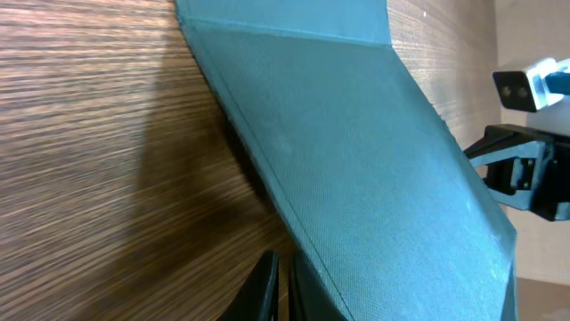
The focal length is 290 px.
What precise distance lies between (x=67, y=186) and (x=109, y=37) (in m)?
0.050

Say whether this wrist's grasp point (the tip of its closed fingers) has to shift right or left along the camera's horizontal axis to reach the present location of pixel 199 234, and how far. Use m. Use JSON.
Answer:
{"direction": "left", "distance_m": 0.034}

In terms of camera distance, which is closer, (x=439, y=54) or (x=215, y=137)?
(x=215, y=137)

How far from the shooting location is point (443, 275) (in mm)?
140

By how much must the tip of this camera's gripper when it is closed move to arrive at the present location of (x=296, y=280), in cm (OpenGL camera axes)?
(0.4, 0.4, 2.3)

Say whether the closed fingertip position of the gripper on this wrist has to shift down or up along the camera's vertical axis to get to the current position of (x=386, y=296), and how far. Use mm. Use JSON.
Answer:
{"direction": "down", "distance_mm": 20}

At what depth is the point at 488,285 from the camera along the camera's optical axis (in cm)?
15.8

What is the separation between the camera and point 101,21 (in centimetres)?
9.3

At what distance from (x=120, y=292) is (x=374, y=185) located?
0.379ft

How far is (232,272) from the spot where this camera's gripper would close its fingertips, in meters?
0.042

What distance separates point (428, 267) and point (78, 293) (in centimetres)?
14.0

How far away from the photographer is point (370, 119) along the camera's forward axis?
0.561 feet

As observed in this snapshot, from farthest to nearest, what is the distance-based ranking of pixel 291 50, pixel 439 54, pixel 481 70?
pixel 481 70
pixel 439 54
pixel 291 50

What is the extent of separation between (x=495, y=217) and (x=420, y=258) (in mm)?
112

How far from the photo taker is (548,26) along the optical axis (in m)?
0.666

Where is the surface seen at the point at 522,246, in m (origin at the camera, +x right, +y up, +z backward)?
(0.662, -0.237, -0.797)

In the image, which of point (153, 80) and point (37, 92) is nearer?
point (37, 92)

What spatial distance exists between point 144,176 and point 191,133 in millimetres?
24

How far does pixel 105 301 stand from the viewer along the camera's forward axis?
0.092 m

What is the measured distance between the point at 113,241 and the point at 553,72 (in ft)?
1.032

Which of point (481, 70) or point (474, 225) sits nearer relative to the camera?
point (474, 225)

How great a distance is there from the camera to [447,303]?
0.432 ft

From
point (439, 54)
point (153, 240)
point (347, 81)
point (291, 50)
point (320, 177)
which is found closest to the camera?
point (153, 240)

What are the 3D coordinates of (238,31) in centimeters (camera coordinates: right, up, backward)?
(-2.2, 6.0, -13.3)

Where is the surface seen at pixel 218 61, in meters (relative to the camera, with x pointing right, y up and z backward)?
(-0.028, 0.042, -0.121)

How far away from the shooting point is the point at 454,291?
139 mm

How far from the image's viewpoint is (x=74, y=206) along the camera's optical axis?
0.285ft
